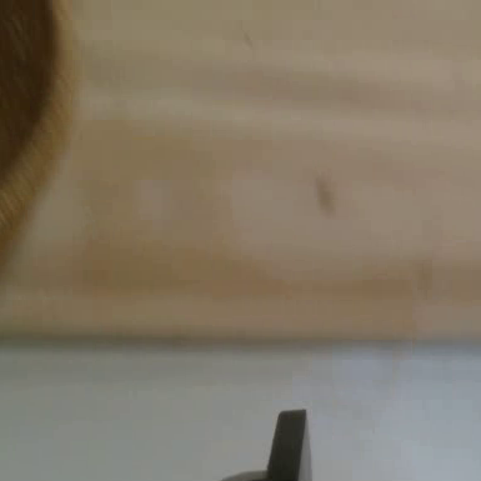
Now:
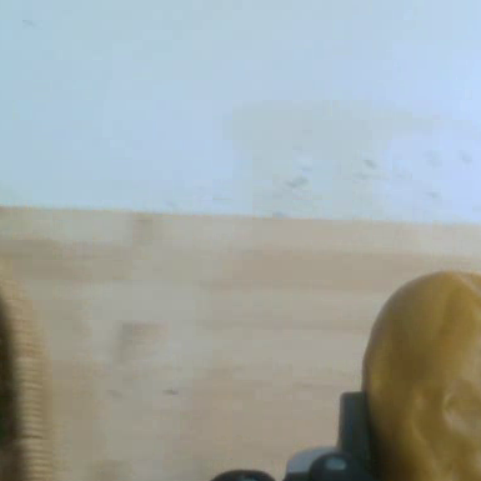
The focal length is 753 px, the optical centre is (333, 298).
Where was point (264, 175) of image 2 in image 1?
out of view
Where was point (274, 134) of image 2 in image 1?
out of view
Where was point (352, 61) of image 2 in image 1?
out of view
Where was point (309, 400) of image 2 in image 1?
out of view
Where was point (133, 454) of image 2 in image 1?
out of view
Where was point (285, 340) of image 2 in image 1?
out of view
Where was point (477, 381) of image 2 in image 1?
out of view
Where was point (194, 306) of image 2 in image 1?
out of view
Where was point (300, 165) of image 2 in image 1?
out of view
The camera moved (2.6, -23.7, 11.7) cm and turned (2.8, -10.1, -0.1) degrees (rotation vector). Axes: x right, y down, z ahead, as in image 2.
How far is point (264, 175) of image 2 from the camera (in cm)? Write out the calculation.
Match in image 1: out of view, so can't triangulate
Depth by eye: about 45.5 cm
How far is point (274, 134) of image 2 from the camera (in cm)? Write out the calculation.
Match in image 1: out of view, so can't triangulate
Depth by eye: about 47.0 cm
